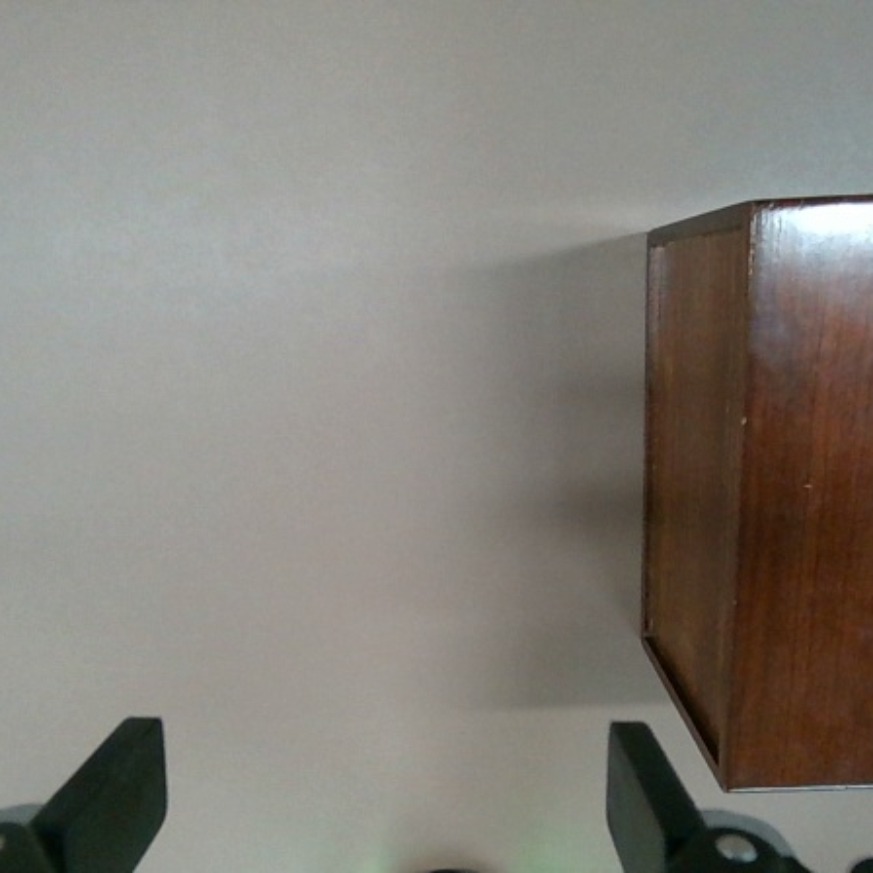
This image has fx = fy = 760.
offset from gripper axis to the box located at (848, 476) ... 0.24 m right and 0.04 m up.
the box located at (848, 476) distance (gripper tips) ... 0.35 m.
